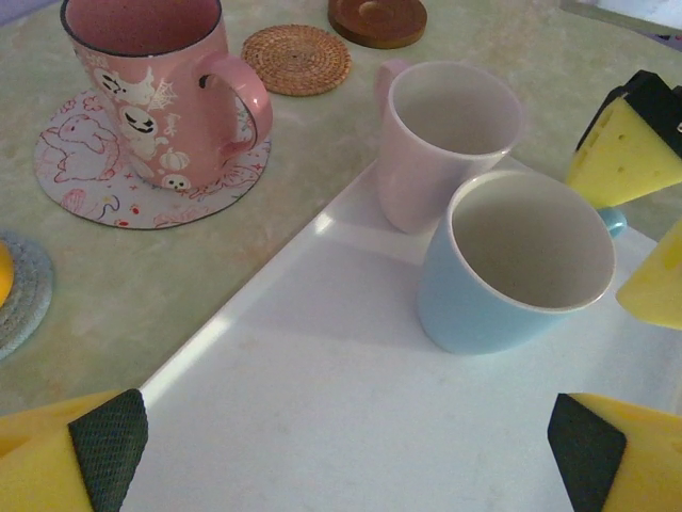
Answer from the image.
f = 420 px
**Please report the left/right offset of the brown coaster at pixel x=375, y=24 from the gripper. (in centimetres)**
2.7 right

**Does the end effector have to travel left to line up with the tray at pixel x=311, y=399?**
yes

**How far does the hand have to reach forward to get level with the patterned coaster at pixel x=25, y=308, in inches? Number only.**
5.4

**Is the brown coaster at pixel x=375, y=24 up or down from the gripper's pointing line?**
up

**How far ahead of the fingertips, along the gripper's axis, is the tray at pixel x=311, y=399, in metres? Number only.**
0.110

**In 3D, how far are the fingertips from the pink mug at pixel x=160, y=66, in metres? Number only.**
0.210

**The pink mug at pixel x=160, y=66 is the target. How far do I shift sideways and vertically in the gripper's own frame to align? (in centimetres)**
10.3 left / 5.2 up

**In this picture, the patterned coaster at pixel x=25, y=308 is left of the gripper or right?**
left

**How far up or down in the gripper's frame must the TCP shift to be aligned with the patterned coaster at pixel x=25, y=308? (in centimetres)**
8.3 down

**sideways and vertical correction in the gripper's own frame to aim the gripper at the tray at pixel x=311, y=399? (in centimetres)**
2.1 left / 12.7 down

